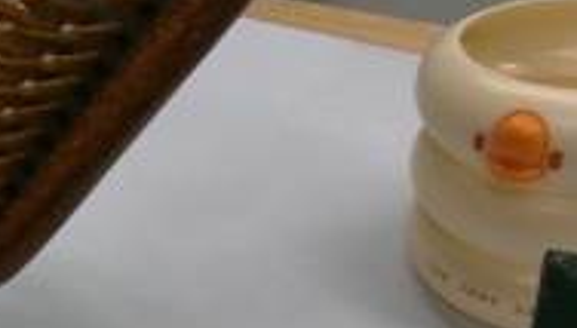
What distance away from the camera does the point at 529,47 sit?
27.6cm

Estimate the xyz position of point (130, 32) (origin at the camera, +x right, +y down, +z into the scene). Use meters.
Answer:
(-0.029, -0.024, 0.123)

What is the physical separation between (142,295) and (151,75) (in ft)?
0.637

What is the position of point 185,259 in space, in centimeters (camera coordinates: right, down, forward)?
(-5.0, 4.6, 31.4)

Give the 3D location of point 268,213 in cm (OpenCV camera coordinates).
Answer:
(-1.1, 2.5, 34.2)

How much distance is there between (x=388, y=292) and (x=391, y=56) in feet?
0.783

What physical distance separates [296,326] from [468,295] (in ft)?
0.221

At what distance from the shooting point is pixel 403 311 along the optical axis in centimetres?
28.0

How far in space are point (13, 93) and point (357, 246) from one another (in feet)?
0.690

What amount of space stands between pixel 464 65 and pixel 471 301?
0.090 meters

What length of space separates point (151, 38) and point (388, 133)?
29.3cm

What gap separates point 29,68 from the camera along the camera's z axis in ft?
0.434

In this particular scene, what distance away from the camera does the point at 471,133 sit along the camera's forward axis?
228 millimetres

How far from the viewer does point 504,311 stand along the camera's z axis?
0.258 metres

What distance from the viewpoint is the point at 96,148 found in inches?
4.92

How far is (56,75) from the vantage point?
0.129 m

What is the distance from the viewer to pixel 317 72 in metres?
0.478

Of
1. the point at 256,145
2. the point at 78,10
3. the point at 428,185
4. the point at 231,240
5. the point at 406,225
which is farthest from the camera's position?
the point at 256,145

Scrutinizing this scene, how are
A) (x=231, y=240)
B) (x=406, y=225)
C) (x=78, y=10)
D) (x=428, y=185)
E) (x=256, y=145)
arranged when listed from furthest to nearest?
(x=256, y=145), (x=231, y=240), (x=406, y=225), (x=428, y=185), (x=78, y=10)

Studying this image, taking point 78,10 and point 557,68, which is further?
point 557,68

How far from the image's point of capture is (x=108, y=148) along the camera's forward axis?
12.5 cm

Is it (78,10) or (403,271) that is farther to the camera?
(403,271)
